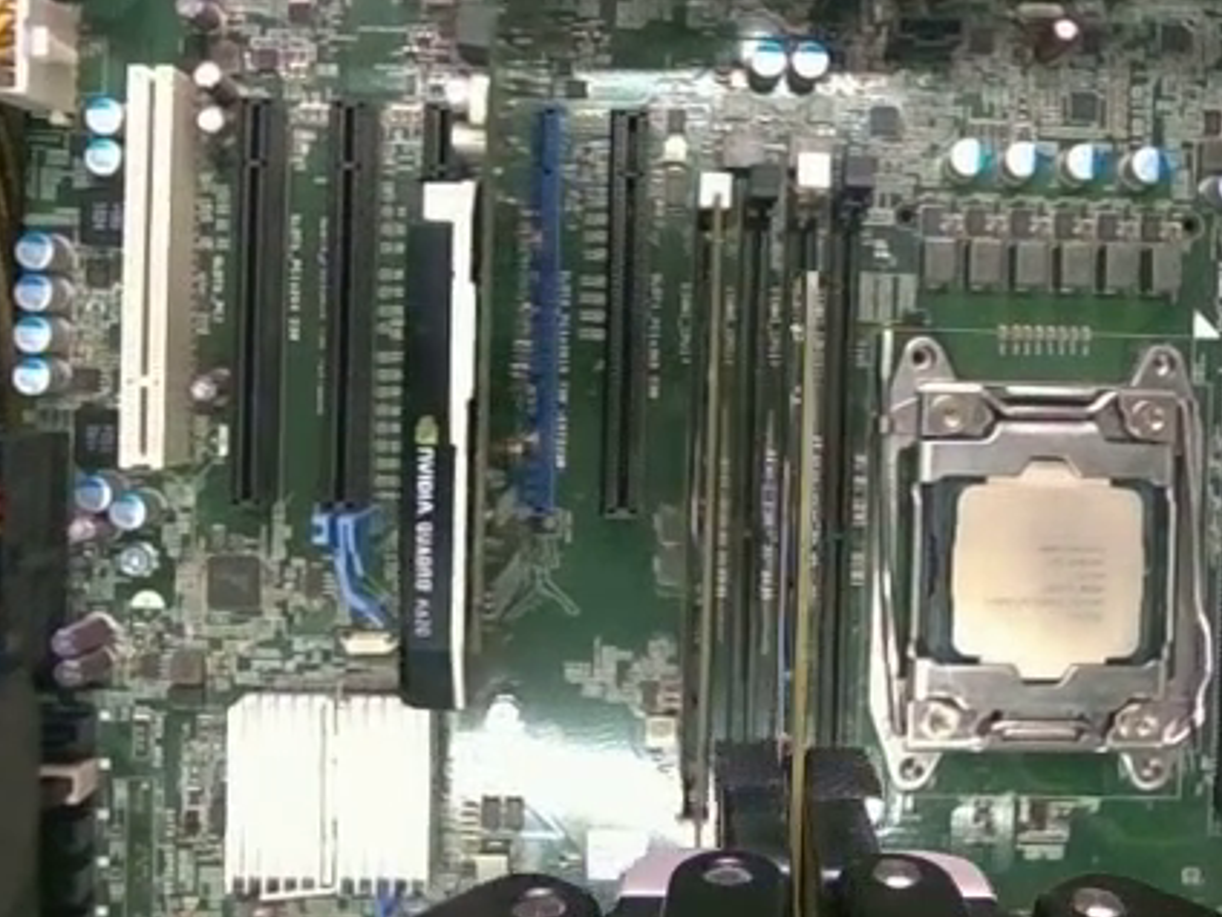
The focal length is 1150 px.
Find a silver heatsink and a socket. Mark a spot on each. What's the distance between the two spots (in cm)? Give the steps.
Silver heatsink: pixel (321, 788), depth ≈ 24.7 cm
Socket: pixel (1044, 572), depth ≈ 25.6 cm
Offset in the image plane ≈ 16.6 cm
Depth offset = 25.6 − 24.7 = 0.9 cm
Total distance = √(offset in the image plane² + depth offset²) = √(16.6² + 0.9²) = 16.6 cm
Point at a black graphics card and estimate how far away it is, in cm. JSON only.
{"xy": [439, 431], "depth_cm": 18.8}
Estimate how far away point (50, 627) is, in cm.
24.5
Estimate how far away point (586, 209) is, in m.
0.258
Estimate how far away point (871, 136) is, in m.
0.260
